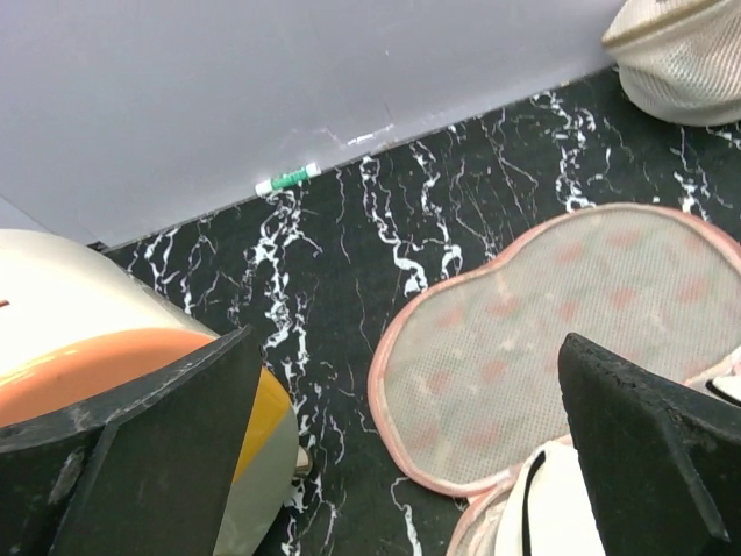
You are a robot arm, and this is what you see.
### For a grab at the centre of this view, which way should the robot correct to get the white garment @ (564, 532), right or left?
right

### Facing the lens head-on, would the laundry bag @ (711, 55) be off to your right or left?
left

